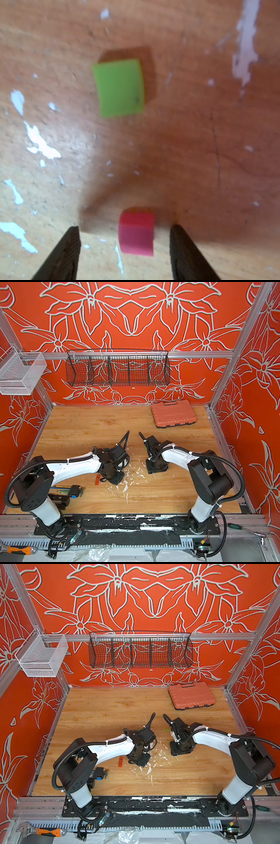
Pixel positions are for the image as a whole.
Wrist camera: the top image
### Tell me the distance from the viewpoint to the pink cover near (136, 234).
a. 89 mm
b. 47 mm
a.

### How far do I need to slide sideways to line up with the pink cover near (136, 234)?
right: 5 mm

